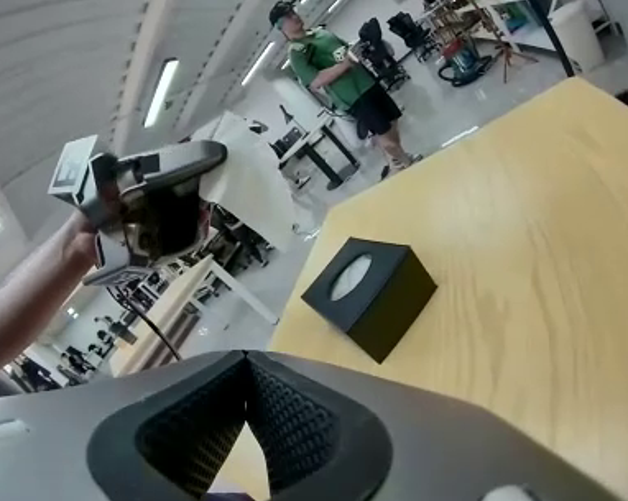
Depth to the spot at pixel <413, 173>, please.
50.0 cm

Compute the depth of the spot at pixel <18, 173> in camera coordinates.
136.4 cm

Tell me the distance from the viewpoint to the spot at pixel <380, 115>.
167.2 cm

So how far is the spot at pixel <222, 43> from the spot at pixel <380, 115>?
334.1 cm

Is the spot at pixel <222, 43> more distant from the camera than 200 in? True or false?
False

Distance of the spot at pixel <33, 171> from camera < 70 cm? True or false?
False

